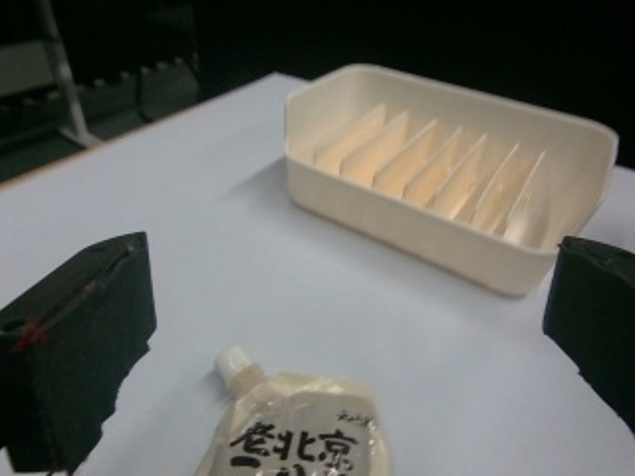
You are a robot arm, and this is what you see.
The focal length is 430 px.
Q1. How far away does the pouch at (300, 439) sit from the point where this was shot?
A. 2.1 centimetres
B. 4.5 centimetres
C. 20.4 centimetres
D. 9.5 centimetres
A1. C

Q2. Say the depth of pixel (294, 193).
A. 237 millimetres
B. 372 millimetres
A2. B

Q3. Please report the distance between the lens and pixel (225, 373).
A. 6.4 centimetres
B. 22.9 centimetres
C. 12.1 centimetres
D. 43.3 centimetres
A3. B

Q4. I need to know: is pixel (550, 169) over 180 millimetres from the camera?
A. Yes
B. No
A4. A

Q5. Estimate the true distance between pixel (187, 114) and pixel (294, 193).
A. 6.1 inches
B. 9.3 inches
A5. B

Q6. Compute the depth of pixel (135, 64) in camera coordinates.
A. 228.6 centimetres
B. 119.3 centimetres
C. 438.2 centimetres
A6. A

